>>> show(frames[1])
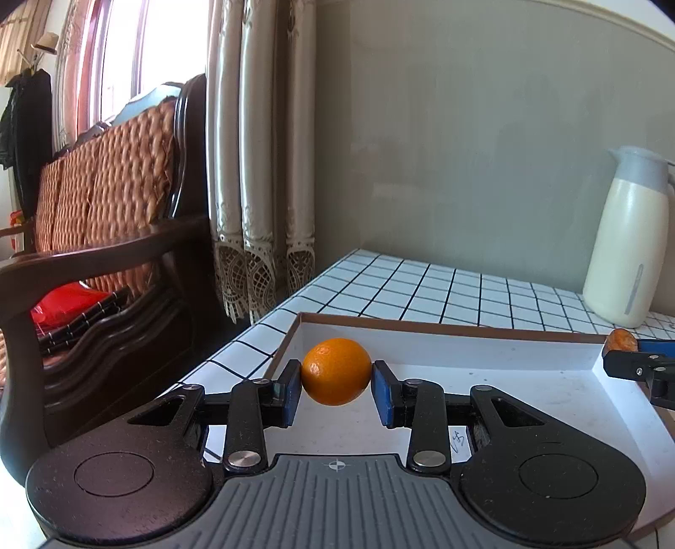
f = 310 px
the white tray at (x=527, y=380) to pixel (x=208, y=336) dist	649 mm
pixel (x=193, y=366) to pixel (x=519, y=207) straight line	745 mm
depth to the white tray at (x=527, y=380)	260 mm
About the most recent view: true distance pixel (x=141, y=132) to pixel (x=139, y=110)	140 mm
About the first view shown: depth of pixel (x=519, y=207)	475 mm
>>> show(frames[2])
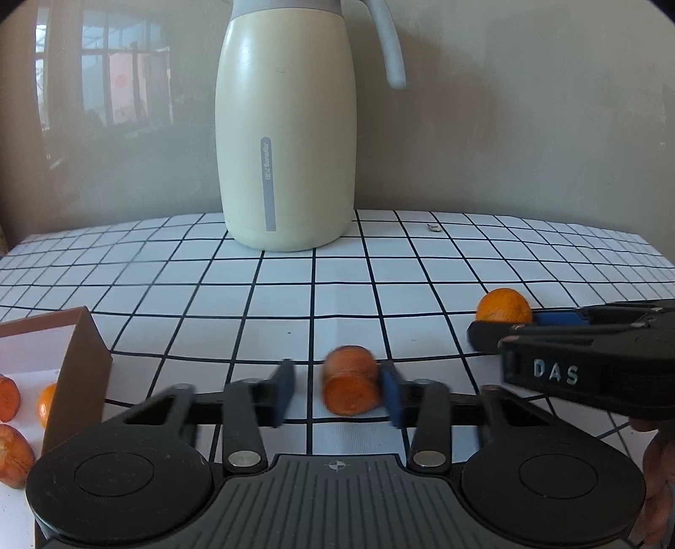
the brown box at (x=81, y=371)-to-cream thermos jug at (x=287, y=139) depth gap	99 mm
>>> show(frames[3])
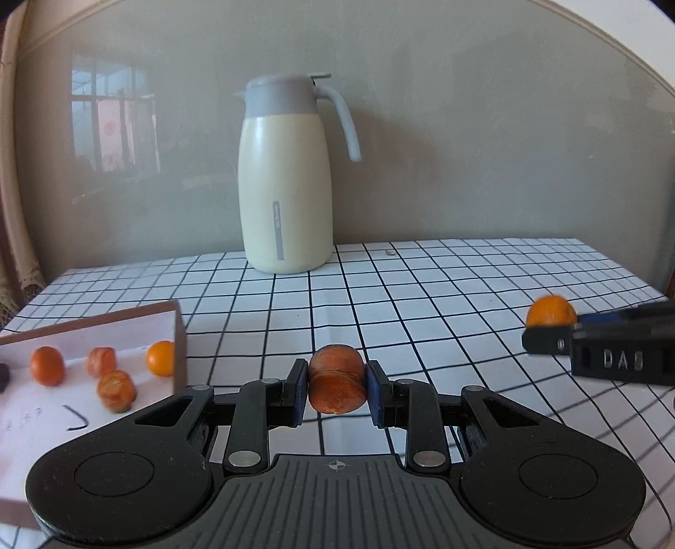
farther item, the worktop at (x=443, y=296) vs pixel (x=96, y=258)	Pixel (x=96, y=258)
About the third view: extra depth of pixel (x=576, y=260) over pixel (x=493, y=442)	414 mm
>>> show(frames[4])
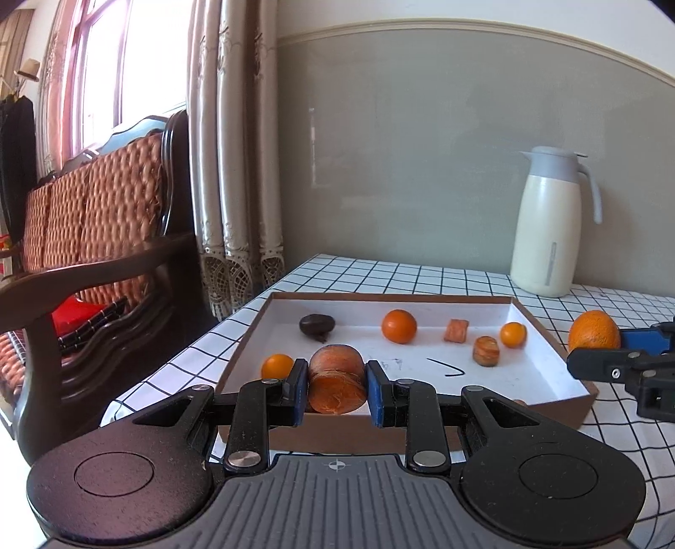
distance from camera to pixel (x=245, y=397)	90 mm
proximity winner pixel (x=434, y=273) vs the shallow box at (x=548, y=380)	The shallow box at (x=548, y=380)
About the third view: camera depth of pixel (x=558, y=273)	430 mm
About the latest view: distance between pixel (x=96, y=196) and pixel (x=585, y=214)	1396 mm
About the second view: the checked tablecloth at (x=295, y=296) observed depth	234 mm
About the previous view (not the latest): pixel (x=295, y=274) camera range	441 mm
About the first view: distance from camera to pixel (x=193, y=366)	656 mm
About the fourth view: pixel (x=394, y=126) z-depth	609 mm
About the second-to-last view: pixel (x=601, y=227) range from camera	603 mm
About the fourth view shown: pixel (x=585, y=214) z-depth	518 mm
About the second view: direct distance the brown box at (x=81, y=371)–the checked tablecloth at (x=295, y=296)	159 mm
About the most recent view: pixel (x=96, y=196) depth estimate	801 mm
